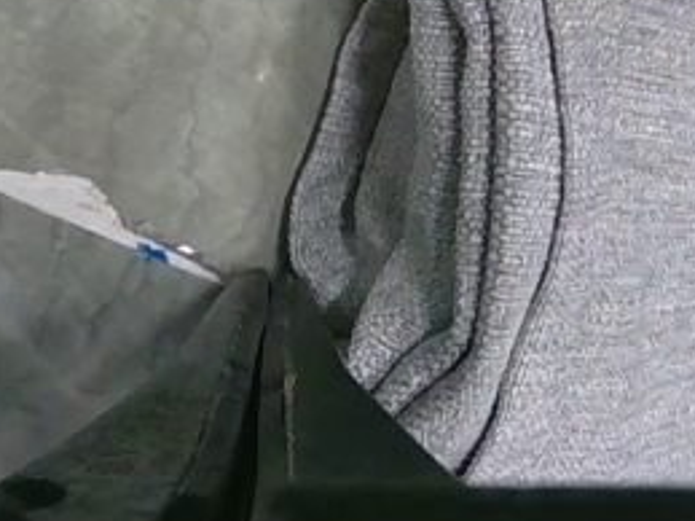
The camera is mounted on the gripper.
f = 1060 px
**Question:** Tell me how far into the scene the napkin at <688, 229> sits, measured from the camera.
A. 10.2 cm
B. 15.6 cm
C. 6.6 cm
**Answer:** B. 15.6 cm

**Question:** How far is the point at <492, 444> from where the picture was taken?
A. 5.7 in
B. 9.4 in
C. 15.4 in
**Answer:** A. 5.7 in

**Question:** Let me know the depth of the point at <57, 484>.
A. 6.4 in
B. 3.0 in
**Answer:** B. 3.0 in

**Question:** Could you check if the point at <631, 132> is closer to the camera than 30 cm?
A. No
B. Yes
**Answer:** B. Yes

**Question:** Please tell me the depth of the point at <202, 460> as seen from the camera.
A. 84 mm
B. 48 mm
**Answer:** A. 84 mm

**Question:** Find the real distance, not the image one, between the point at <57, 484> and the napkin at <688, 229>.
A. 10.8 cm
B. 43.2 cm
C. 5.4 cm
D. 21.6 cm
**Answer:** A. 10.8 cm

